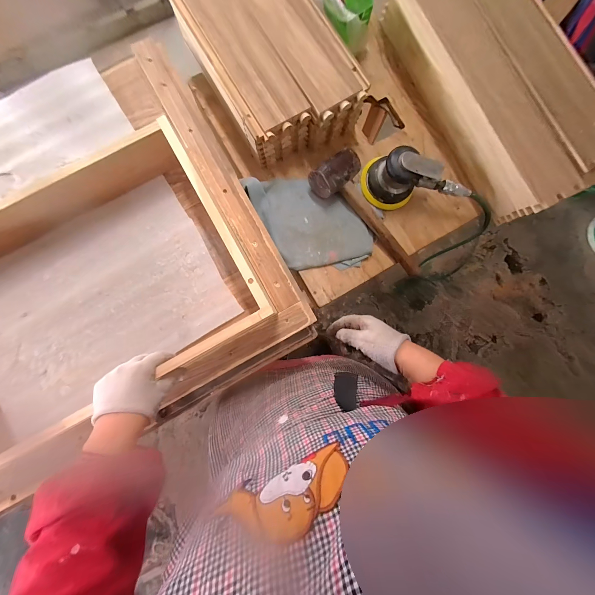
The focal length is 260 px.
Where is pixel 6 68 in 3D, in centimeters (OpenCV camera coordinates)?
(-139.6, -109.9, 126.1)

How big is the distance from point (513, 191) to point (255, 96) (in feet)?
1.68

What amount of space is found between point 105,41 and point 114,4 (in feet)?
0.56

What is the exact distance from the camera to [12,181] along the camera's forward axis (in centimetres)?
50.8

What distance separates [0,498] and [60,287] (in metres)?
0.39

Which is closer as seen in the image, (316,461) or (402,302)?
(316,461)

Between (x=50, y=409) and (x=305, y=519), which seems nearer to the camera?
(x=305, y=519)

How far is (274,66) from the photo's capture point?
479 millimetres

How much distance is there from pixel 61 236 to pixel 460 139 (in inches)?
32.47

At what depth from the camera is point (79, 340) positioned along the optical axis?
1.585 feet

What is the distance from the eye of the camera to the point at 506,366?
130.2cm

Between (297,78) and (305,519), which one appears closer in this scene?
(305,519)

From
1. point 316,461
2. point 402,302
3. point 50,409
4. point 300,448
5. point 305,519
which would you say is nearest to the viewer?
point 305,519

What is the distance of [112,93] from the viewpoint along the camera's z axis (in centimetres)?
51.3

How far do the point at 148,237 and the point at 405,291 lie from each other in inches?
45.94

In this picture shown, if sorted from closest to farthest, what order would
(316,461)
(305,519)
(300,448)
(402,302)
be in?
(305,519)
(316,461)
(300,448)
(402,302)

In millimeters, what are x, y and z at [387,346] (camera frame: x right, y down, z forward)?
(131, 71, 382)

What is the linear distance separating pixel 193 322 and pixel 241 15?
1.881 ft

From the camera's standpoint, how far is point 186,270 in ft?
1.63

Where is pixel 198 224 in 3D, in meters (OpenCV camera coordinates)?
(-0.194, -0.143, 0.513)

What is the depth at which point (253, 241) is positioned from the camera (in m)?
0.49

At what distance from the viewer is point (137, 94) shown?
0.52 meters

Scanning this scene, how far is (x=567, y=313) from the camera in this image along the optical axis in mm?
1301
